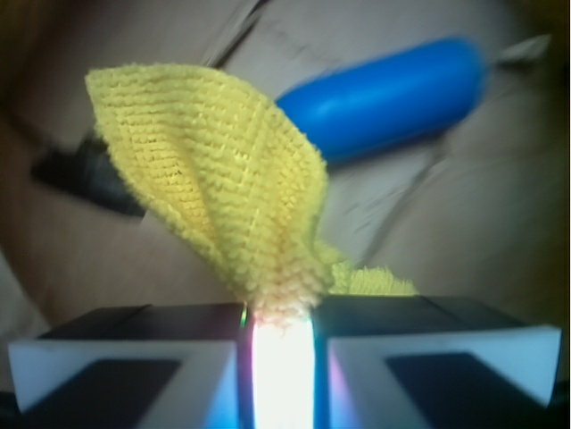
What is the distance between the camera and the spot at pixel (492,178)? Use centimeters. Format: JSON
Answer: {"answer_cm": 13.8}
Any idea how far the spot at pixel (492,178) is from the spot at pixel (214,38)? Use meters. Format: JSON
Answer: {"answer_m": 0.153}
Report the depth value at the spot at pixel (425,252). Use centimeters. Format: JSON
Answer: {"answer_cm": 13.4}
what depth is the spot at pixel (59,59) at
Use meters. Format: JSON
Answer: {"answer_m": 0.135}
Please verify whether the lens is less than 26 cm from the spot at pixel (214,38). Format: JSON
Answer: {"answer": true}
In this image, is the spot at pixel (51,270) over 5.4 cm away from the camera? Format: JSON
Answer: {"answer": true}
